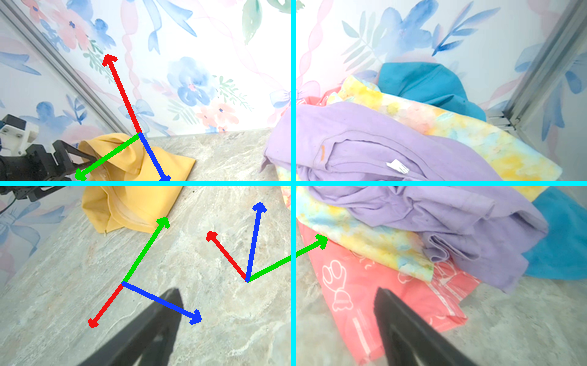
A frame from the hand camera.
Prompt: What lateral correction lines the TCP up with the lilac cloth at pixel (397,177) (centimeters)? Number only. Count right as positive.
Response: 18.1

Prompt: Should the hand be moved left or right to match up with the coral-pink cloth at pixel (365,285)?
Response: right

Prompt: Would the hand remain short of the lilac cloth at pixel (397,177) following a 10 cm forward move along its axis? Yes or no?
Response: yes

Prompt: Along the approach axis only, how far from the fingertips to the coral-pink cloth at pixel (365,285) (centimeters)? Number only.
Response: 12.5

